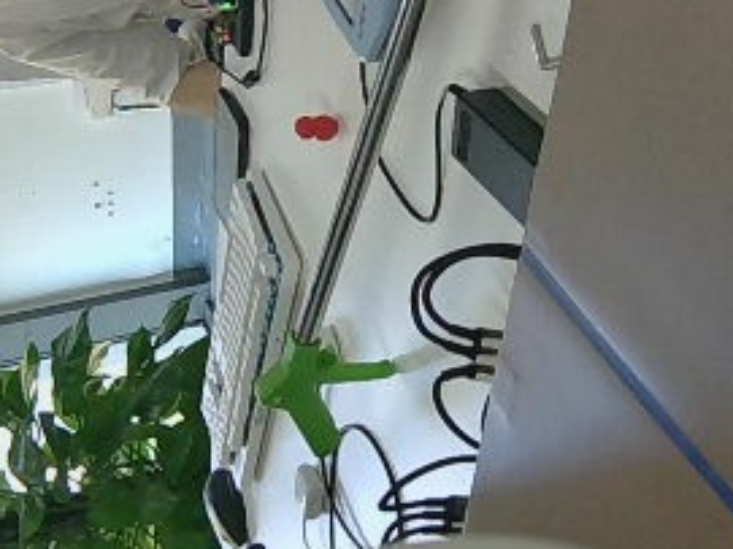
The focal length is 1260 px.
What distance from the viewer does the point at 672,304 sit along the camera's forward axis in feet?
1.809

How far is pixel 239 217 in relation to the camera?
1.276 meters

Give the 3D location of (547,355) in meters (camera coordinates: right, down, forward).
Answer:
(0.095, 0.043, 0.660)

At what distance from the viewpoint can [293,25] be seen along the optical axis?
1101 mm

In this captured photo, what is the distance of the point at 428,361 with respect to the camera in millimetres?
977

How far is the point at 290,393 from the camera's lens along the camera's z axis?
1015mm

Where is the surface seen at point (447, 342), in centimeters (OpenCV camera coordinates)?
(5.2, 4.4, 81.3)

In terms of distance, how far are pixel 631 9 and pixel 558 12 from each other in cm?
19.3

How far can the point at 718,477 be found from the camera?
0.546 meters

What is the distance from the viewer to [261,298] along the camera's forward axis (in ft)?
4.107

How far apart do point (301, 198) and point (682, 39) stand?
697mm

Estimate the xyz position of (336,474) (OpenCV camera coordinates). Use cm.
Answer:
(-2.9, 19.5, 123.0)

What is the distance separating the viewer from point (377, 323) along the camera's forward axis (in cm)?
106.1

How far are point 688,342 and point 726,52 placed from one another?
0.427 ft

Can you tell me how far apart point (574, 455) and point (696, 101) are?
221 millimetres

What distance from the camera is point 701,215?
521mm
